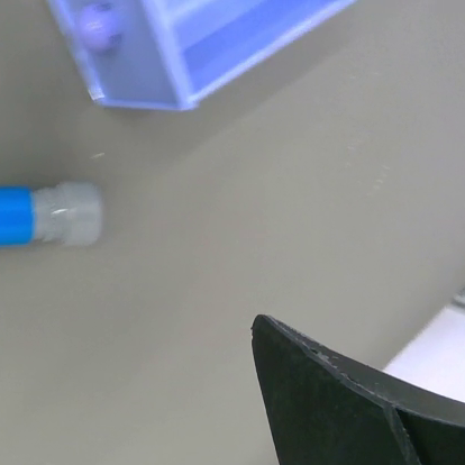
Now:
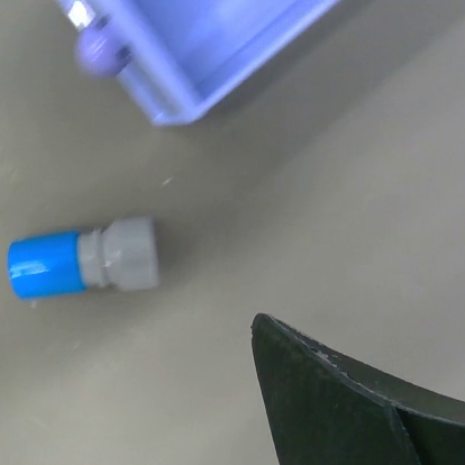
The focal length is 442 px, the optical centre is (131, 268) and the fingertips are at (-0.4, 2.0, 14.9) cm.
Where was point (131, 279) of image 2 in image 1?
[77, 236]
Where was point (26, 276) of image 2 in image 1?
out of view
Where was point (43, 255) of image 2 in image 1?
out of view
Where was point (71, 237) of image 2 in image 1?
[25, 192]
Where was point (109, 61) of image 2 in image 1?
[104, 41]
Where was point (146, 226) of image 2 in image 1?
[95, 191]
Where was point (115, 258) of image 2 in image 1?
[68, 215]
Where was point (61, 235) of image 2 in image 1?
[13, 189]
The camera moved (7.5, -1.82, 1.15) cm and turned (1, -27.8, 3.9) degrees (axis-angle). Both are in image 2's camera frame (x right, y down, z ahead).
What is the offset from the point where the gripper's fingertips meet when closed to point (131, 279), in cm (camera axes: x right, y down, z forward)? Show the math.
In image 1: (77, 236)
Lens distortion: small
Corrected for the turn = (77, 236) rotated by (-1, 27.8, -3.9) degrees = (297, 238)
Shift in x = 297 - 131 = 166 px
Pixels from centre = 297 - 131 = 166 px
Depth = (focal length * move right - pixels from centre * move ahead) / shift = (442 * 7.5 - 166 * 1.15) / 166 = (3315 - 190.9) / 166 = 3124.1 / 166 = 18.8 cm
Right of the camera = (x - centre x) * depth / focal length = (131 - 131) * 18.8 / 442 = 0.0 cm
Down from the camera = (y - centre y) * depth / focal length = (279 - 268) * 18.8 / 442 = 0.5 cm
Offset = (right, down, depth) - fingertips = (0.0, 0.5, 18.8) - (-0.4, 2.0, 14.9) = (0.4, -1.5, 3.9) cm
If I closed now, would that point be between the fingertips? no
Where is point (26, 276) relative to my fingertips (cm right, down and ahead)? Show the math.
In image 1: out of view, so can't triangulate
Depth by eye ~ 18.9 cm
Right of the camera = (x - centre x) * depth / focal length = (26 - 131) * 18.9 / 442 = -4.5 cm
Down from the camera = (y - centre y) * depth / focal length = (276 - 268) * 18.9 / 442 = 0.3 cm
Offset = (right, down, depth) - fingertips = (-4.5, 0.3, 18.9) - (-0.4, 2.0, 14.9) = (-4.1, -1.7, 4.0) cm
If I closed now, would that point be between the fingertips? no
